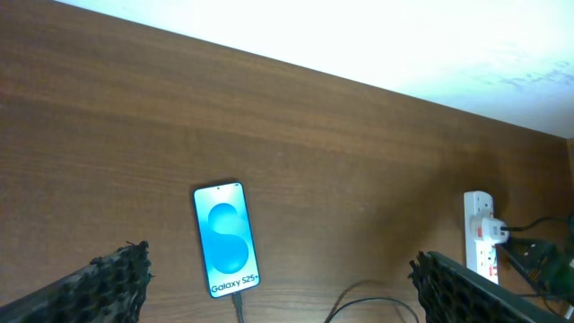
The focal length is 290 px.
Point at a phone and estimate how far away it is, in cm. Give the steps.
Pixel: (226, 237)
Edge pixels: (216, 185), (236, 291)
Size in the image = sqrt((236 - 216)^2 + (291 - 185)^2) = 108 px
Actual size: about 15.8 cm
Depth = focal length * actual size / size in the image = 290 * 15.8 / 108 = 42.4 cm
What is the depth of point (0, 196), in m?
0.349
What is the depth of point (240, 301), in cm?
42.9
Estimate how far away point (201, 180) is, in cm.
43.9
